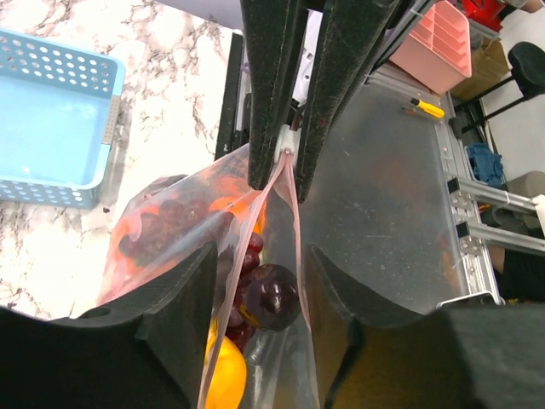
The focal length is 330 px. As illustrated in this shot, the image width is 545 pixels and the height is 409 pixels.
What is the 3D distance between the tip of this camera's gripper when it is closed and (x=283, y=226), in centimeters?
41.4

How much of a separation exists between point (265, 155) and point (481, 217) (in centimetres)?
83.8

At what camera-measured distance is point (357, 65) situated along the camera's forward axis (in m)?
0.10

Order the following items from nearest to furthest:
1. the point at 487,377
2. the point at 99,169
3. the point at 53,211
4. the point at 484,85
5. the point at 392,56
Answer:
the point at 487,377 → the point at 99,169 → the point at 53,211 → the point at 392,56 → the point at 484,85

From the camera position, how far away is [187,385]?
0.327 feet

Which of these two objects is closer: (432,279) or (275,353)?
(275,353)

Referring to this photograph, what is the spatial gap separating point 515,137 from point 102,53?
2705 mm

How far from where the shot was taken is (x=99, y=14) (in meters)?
0.59

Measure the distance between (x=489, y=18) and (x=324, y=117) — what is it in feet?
4.81

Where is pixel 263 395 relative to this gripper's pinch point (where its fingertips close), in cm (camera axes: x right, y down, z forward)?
(-0.9, 23.4, 29.9)

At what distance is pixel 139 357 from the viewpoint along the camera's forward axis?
0.06 meters

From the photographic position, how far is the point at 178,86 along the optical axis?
0.59 metres

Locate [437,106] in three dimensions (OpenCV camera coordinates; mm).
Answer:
(441, -277, 901)

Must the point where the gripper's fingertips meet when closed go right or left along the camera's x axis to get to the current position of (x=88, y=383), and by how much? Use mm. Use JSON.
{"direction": "left", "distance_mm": 23}

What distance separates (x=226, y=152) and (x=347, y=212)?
25.2cm

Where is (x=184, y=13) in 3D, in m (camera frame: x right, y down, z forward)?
(-0.185, -0.398, 0.673)

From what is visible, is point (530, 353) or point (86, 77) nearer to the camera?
point (530, 353)

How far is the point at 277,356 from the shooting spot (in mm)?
476

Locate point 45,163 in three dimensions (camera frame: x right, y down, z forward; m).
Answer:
(-0.318, -0.063, 0.456)

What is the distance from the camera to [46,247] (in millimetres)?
419

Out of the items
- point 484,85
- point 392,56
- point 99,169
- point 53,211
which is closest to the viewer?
point 99,169

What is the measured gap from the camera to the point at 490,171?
217.9 cm

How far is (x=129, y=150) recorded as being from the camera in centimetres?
51.2

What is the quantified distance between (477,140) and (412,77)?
6.365 feet

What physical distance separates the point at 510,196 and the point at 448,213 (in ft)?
0.65

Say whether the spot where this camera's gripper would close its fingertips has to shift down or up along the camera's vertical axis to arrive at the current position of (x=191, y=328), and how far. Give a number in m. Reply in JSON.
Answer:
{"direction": "down", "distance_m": 0.018}

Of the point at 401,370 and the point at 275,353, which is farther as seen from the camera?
the point at 275,353
